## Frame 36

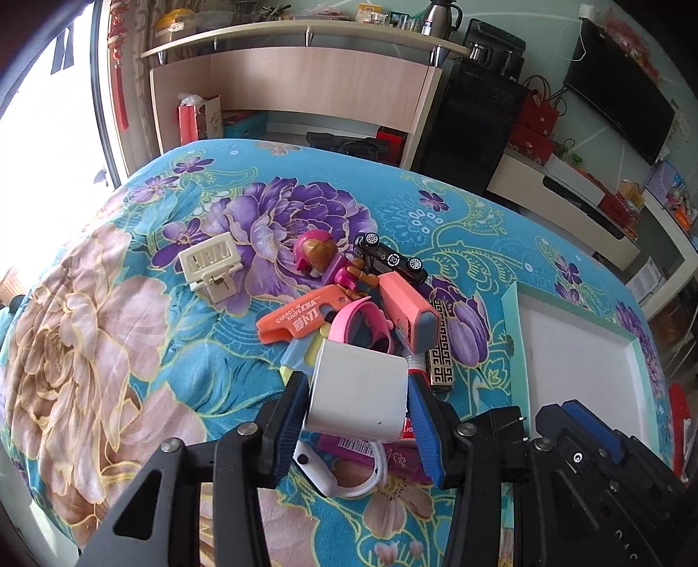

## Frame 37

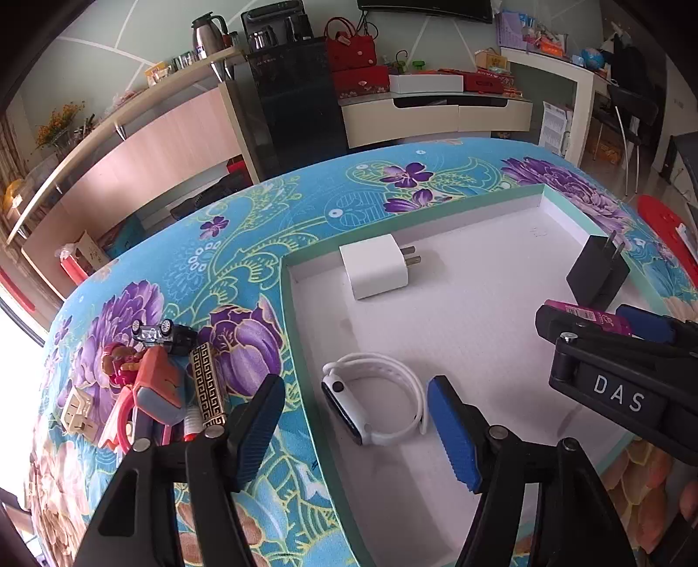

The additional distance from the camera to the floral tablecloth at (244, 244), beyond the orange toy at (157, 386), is 0.133 m.
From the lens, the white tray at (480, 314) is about 0.175 m away.
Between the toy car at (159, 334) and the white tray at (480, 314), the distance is 0.250 m.
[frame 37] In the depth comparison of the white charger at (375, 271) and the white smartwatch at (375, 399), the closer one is the white smartwatch.
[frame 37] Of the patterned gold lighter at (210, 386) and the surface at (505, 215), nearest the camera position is the patterned gold lighter at (210, 386).
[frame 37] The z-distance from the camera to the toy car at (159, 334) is 0.179 m.
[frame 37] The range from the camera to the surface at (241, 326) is 0.207 m.
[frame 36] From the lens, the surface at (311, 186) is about 0.315 m away.
